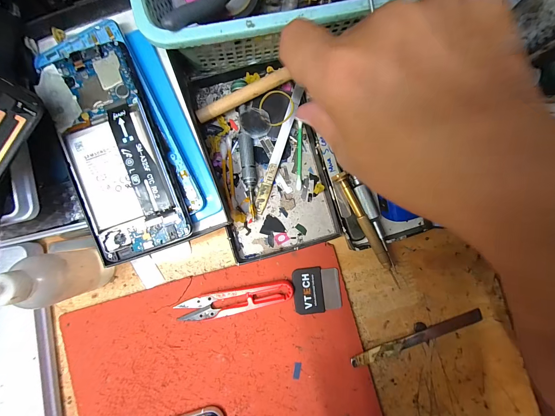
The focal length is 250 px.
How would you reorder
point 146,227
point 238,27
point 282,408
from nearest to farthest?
point 238,27
point 146,227
point 282,408

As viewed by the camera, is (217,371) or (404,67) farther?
(217,371)

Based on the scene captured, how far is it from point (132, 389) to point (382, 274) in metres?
0.247

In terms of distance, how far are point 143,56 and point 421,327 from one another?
0.331m

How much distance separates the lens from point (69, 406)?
0.728 ft

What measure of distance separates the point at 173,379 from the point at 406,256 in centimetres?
23.9

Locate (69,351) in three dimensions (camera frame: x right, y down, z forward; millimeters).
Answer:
(-187, 129, 224)

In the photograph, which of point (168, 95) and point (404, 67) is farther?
point (168, 95)

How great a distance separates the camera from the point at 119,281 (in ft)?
0.764

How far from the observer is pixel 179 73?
22.8cm

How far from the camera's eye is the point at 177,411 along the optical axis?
0.217 metres

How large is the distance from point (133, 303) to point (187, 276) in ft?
0.175

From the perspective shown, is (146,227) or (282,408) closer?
(146,227)

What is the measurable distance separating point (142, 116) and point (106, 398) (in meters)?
0.242

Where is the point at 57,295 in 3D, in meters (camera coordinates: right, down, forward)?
(-0.159, 0.063, 0.180)

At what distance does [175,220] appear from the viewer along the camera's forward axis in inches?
7.61

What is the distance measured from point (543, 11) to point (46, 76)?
0.308 metres

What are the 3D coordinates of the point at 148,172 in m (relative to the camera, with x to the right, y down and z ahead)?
(-0.098, -0.027, 0.189)

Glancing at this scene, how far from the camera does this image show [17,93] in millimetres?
151

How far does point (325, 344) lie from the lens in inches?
8.84

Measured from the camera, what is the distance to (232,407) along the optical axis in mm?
218

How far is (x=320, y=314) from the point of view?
22.6cm

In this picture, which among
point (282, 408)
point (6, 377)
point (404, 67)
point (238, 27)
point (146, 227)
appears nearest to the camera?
point (404, 67)
